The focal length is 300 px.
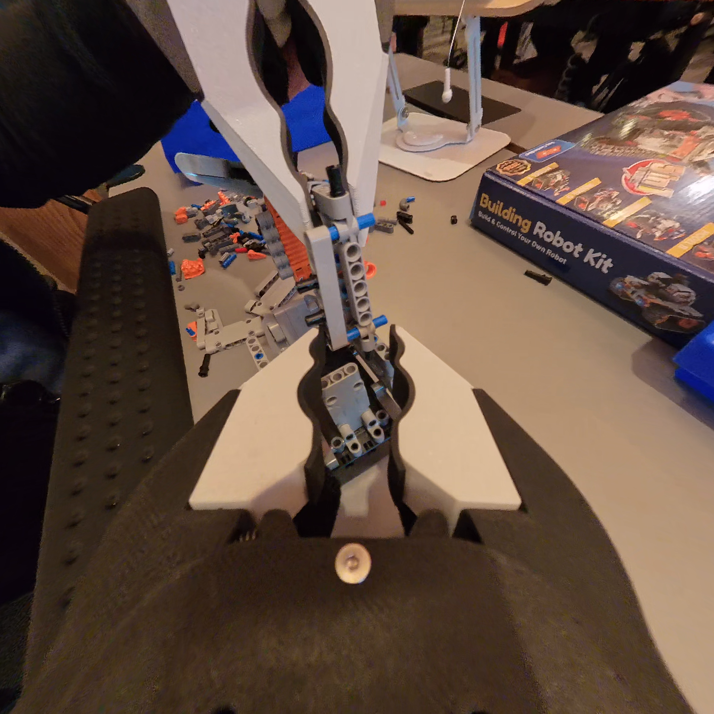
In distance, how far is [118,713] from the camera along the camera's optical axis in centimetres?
3.6

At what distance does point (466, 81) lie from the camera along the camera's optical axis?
24.63 inches

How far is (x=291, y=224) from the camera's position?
0.401 ft

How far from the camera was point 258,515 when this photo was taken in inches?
2.51

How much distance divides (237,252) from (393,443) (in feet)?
1.228

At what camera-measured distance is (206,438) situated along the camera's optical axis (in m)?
0.076

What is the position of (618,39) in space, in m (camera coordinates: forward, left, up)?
(1.606, -1.400, 1.702)

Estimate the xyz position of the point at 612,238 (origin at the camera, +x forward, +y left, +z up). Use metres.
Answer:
(0.229, -0.195, 0.090)

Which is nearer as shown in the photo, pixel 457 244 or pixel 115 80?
pixel 115 80

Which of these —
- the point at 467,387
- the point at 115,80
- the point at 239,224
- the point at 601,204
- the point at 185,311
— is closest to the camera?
the point at 467,387

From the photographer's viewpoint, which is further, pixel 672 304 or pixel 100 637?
pixel 672 304

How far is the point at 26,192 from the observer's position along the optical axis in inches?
11.57

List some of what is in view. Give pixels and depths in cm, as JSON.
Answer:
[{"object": "grey brick-built assembly", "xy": [349, 286], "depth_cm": 12.4}, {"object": "grey table", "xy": [502, 367], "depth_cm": 24.1}, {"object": "dark blue kit box", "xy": [598, 216], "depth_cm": 24.1}]

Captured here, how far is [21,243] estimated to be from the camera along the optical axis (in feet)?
2.186

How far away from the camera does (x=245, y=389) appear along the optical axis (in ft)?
0.303

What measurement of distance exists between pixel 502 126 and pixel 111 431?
0.654 meters

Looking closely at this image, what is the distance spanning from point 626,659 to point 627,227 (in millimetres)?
289

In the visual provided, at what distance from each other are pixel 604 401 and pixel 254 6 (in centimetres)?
28.2
